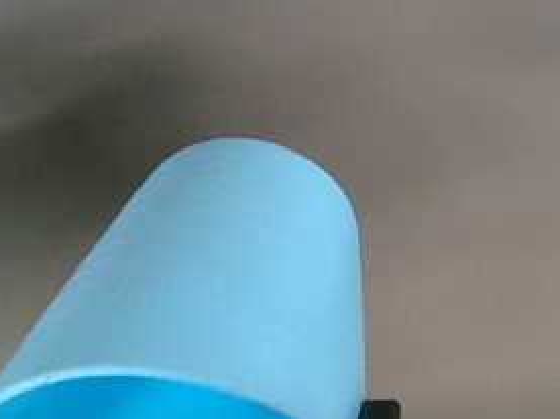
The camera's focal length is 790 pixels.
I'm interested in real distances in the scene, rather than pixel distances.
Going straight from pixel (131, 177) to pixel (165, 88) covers 54mm.
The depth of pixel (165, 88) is 350mm.
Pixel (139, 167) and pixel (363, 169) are 103mm apart.
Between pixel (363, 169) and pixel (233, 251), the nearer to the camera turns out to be pixel (233, 251).
